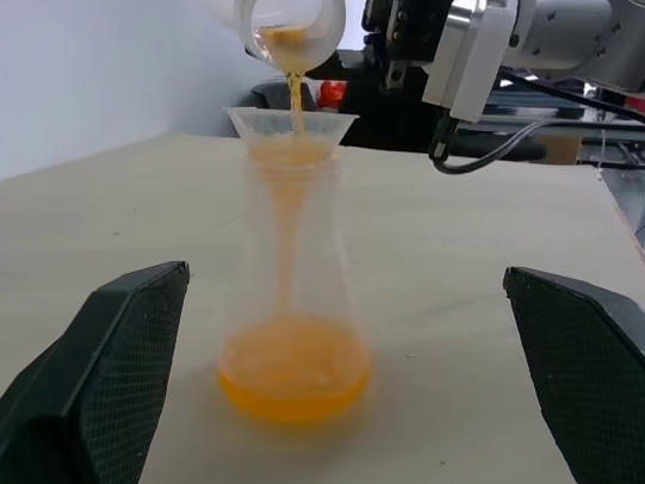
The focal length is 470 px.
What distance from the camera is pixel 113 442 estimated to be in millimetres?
64

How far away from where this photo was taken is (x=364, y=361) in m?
0.27

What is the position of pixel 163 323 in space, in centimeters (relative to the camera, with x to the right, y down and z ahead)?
(-2.9, 1.5, 8.5)

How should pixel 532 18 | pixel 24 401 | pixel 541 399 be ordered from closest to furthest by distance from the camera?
pixel 24 401 → pixel 541 399 → pixel 532 18

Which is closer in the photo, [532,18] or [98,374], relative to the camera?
[98,374]

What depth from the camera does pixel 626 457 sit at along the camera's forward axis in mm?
65

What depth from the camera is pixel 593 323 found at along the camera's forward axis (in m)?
0.07

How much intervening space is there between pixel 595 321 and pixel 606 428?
16 millimetres

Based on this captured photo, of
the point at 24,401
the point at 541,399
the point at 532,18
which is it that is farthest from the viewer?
the point at 532,18

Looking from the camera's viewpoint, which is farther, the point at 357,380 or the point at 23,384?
the point at 357,380

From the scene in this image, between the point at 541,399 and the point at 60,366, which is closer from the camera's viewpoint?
the point at 60,366

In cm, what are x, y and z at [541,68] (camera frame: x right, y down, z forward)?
(12.5, -9.9, 26.8)

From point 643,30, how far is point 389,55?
14.5 cm

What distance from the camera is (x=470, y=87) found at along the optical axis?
0.21 meters

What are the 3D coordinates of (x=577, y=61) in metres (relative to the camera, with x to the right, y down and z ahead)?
(0.144, -0.102, 0.266)

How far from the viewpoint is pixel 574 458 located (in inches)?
3.01

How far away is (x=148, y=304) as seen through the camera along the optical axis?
0.08 metres

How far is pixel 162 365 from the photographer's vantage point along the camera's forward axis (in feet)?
0.27

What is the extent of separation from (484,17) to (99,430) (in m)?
0.21

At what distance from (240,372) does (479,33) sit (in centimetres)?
20.5

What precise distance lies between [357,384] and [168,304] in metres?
0.19

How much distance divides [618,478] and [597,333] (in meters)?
0.02

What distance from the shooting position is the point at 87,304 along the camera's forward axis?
71mm
